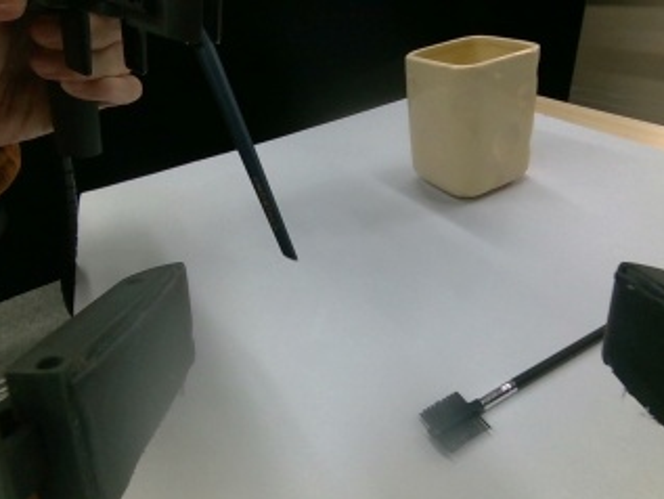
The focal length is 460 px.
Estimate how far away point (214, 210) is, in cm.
43.0
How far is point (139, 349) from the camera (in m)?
0.07
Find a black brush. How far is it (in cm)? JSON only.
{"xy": [451, 418], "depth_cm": 21.2}
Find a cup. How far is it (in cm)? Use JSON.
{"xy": [470, 74], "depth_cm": 31.6}
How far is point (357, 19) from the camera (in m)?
0.90
